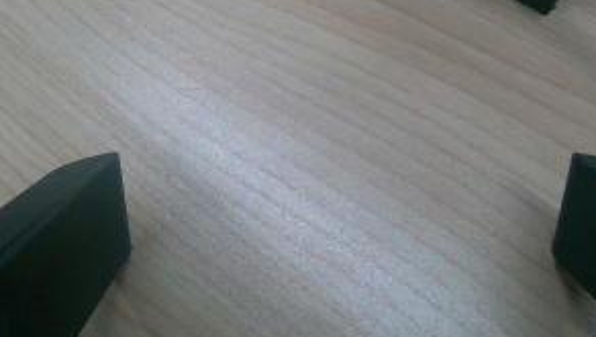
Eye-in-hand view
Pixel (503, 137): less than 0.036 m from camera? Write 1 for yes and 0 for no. 0
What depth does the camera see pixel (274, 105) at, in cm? Maybe 6.4 cm.
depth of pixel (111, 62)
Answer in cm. Somewhere near 6.7 cm.
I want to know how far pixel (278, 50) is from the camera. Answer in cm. It's about 6.7 cm away.
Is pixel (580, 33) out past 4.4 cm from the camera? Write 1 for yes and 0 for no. 1
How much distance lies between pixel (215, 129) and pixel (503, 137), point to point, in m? 0.040 m or so.
